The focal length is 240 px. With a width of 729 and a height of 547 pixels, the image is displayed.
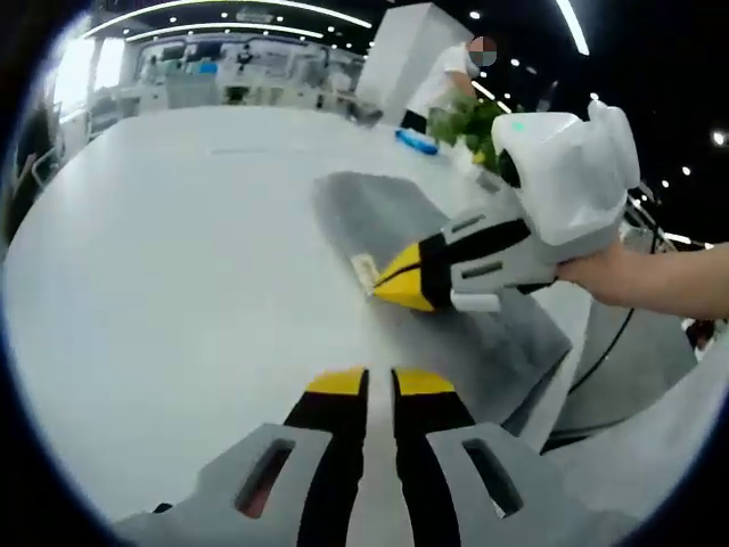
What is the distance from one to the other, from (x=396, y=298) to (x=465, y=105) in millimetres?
792

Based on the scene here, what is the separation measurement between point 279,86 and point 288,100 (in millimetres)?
221

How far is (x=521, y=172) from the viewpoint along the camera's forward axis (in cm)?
8.9

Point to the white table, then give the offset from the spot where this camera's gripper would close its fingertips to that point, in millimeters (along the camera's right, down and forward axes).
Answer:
(170,285), offset (-161, -35, 18)

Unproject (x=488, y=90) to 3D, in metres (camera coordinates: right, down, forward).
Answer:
(2.631, -4.065, 4.038)

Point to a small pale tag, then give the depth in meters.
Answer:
[365,271], 0.218 meters

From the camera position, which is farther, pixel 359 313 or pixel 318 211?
pixel 318 211

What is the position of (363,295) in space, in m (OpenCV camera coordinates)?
(-0.009, 0.025, 0.207)

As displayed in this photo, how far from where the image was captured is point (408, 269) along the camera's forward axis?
0.183 meters

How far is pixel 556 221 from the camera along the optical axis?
0.280ft

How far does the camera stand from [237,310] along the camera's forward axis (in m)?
0.155

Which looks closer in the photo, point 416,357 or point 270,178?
point 416,357

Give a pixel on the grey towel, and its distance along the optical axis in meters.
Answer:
(467, 349), 0.195 meters

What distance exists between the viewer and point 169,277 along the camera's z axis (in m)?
0.147

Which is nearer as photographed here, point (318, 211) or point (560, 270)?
point (560, 270)

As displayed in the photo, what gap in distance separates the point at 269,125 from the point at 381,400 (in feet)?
2.228

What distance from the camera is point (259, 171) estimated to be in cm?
31.9

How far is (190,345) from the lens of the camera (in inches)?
4.74

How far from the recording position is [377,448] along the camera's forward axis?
4.57 inches

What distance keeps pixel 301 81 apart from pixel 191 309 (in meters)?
3.349
